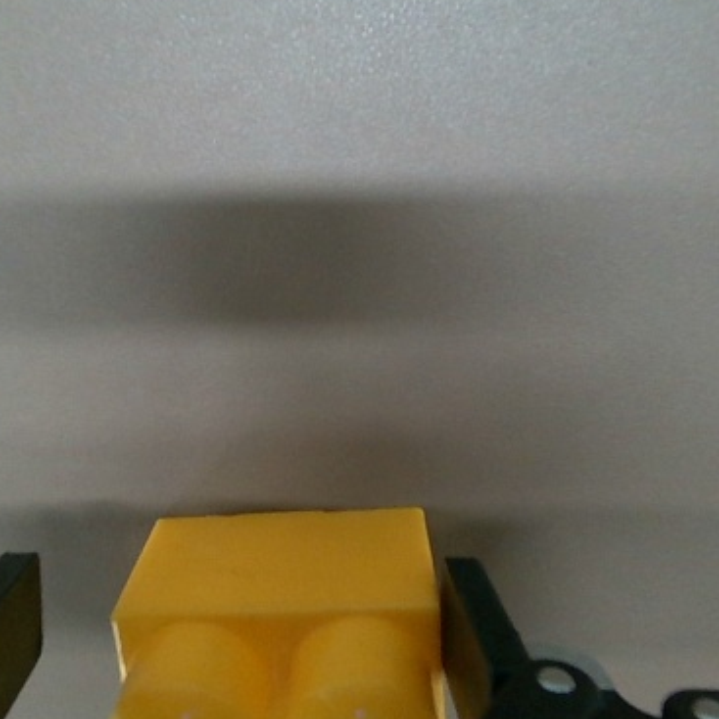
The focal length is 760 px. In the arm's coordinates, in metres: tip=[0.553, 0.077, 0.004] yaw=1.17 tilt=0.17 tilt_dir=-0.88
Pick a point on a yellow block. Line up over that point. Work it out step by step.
Yellow block: pixel (279, 622)
Where the gripper would land: (242, 579)
Gap right in the image: about 0.010 m
Gap up in the image: about 0.005 m, after correcting for the viewing angle (in raw pixels, the point is below the landing spot)
Image right, in the arm's axes = (cos(yaw), sin(yaw)) = (cos(1.17), sin(1.17)) = (0.390, 0.921)
Image up, in the arm's axes = (-sin(yaw), cos(yaw)) = (-0.921, 0.390)
Move = gap right * image right + gap up * image up = 0.010 * (0.390, 0.921) + 0.005 * (-0.921, 0.390) = (-0.001, 0.011) m
Target = tip + move = (0.553, 0.077) + (-0.001, 0.011) = (0.552, 0.088) m
Distance to move = sqrt((-0.001)^2 + 0.011^2) = 0.011 m
Lined up to begin with (within 0.02 m)? 0.011 < 0.02, so yes
